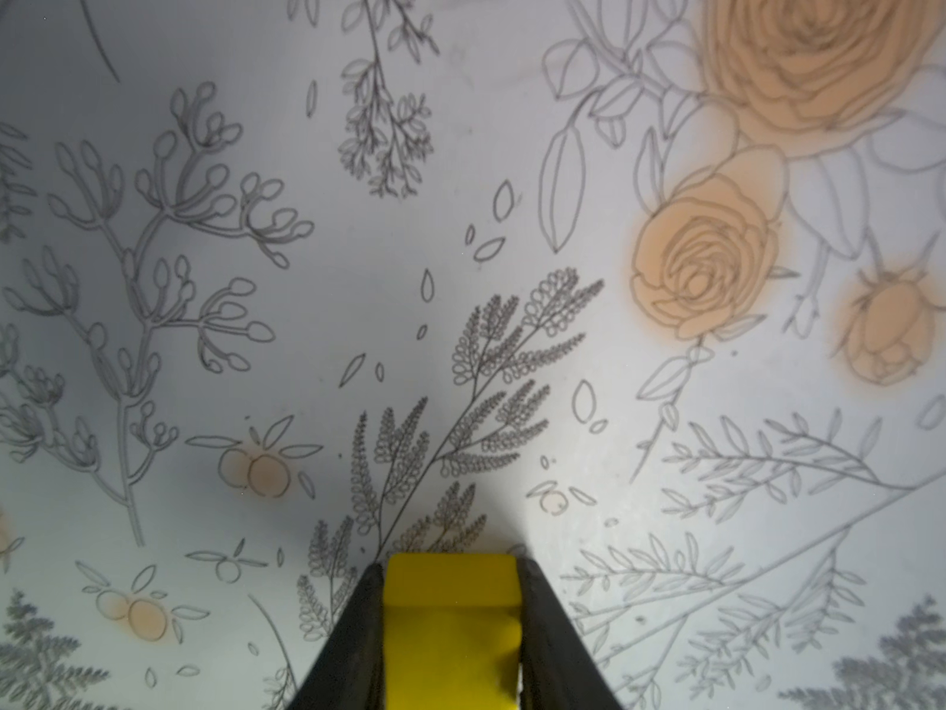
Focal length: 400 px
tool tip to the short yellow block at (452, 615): 13 mm
